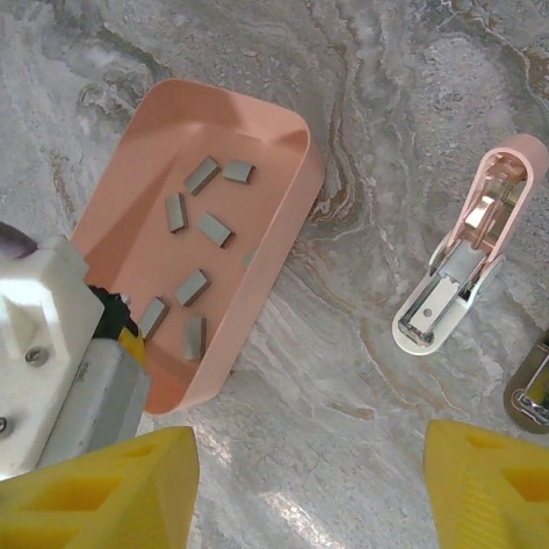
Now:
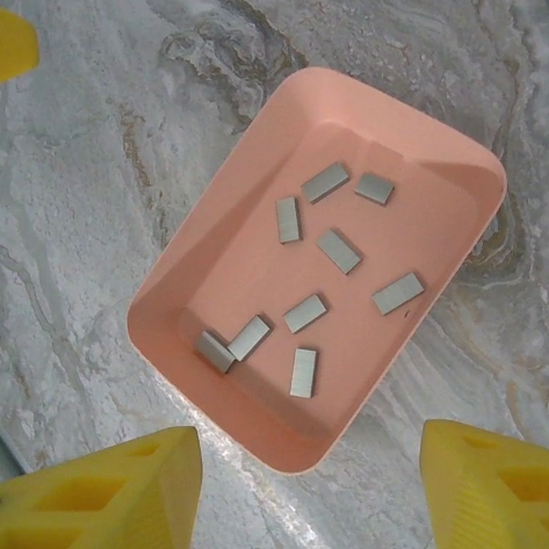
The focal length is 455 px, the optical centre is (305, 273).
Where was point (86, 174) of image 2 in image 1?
[28, 212]
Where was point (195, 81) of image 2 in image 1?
[104, 119]
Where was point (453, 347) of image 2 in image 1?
[313, 296]
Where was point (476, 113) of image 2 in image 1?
[316, 94]
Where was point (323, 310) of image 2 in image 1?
[204, 281]
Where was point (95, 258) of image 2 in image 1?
hidden
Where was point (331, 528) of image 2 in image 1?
[227, 478]
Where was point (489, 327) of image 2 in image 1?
[341, 273]
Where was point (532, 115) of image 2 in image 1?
[360, 85]
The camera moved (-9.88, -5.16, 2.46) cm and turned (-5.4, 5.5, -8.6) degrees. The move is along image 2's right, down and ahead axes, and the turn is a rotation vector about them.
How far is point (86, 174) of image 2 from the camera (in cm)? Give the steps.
Same point in image 1: (28, 212)
Lens distortion: small
With the camera's turn undone = (28, 212) rotated by (5.4, -5.5, 8.6) degrees = (-26, 114)
Shift in x = -26 - 86 = -112 px
Pixels from centre = -26 - 305 = -331 px
Depth = (focal length * move right - pixels from centre * move ahead) / shift = (455 * (-9.88) - (-331) * 2.46) / (-112) = (-4495.4 - (-814.26)) / (-112) = -3681.14 / (-112) = 32.9 cm
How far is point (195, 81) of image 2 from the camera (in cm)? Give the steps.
Same point in image 1: (104, 119)
Lens distortion: small
With the camera's turn undone = (104, 119) rotated by (5.4, -5.5, 8.6) degrees = (71, 26)
Shift in x = 71 - 195 = -124 px
Pixels from centre = 71 - 305 = -234 px
Depth = (focal length * move right - pixels from centre * move ahead) / shift = (455 * (-9.88) - (-234) * 2.46) / (-124) = (-4495.4 - (-575.64)) / (-124) = -3919.76 / (-124) = 31.6 cm
